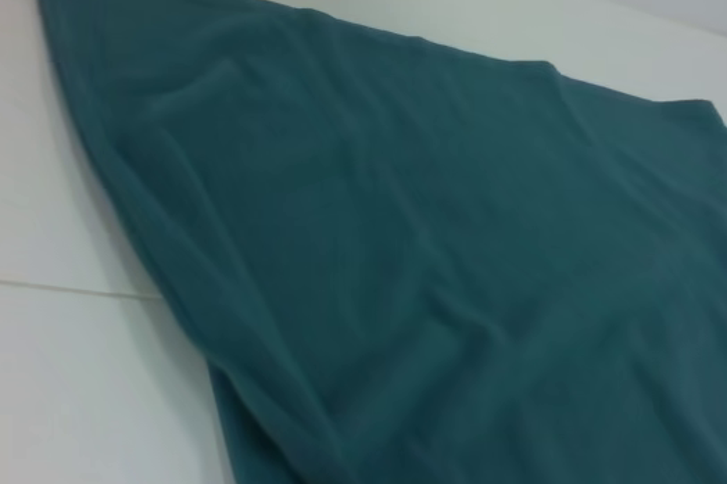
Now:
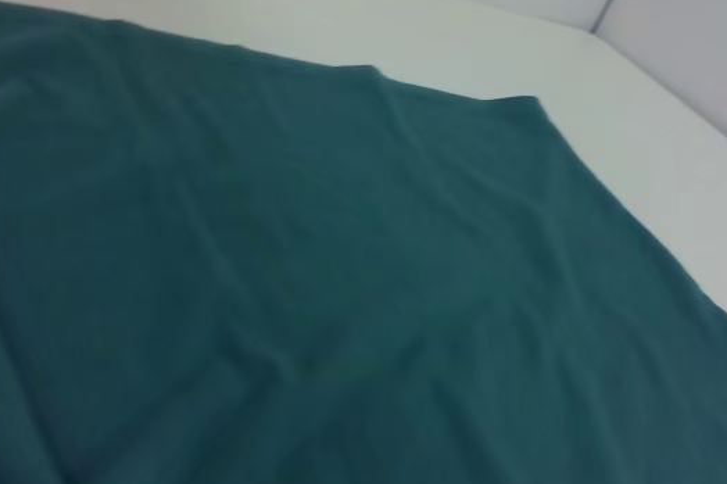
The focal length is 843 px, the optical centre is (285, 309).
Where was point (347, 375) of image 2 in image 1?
[553, 340]
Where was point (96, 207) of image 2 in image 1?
[312, 173]
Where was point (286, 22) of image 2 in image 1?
[459, 20]
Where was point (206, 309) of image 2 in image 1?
[418, 270]
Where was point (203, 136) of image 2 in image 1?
[397, 118]
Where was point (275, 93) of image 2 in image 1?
[457, 83]
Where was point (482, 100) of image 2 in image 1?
[655, 101]
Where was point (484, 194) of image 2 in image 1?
[666, 189]
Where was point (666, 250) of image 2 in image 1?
out of view
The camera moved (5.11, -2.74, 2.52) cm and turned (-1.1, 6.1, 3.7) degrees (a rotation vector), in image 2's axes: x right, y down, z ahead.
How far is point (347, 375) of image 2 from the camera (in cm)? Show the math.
In image 1: (553, 340)
Lens distortion: small
With the camera's turn undone = (553, 340) rotated by (1.1, -6.1, -3.7) degrees = (458, 309)
Parallax in x = 458 - 347 = 111 px
Pixels from centre = 458 - 285 = 173 px
Depth = (focal length * move right - pixels from centre * move ahead) / parallax = (843 * 5.11 - 173 * 2.52) / 111 = (4307.73 - 435.96) / 111 = 3871.77 / 111 = 34.9 cm
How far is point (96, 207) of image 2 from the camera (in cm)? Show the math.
In image 1: (312, 173)
Lens distortion: small
With the camera's turn undone = (312, 173) rotated by (1.1, -6.1, -3.7) degrees = (213, 157)
Parallax in x = 213 - 96 = 117 px
Pixels from centre = 213 - 285 = -72 px
Depth = (focal length * move right - pixels from centre * move ahead) / parallax = (843 * 5.11 - (-72) * 2.52) / 117 = (4307.73 - (-181.44)) / 117 = 4489.17 / 117 = 38.4 cm
